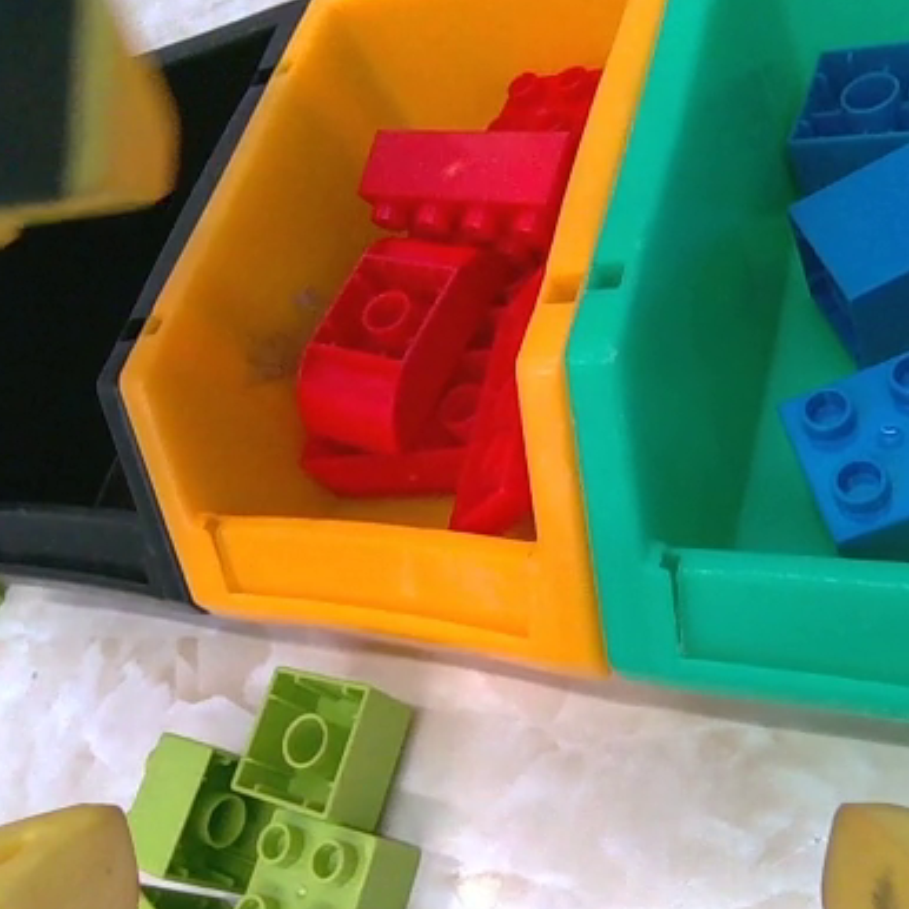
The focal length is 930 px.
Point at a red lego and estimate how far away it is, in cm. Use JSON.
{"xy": [385, 352], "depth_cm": 24.0}
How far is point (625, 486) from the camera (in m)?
0.161
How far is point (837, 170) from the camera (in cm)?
22.4
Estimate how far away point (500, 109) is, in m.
0.282
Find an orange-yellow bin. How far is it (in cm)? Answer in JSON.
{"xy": [415, 43], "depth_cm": 26.9}
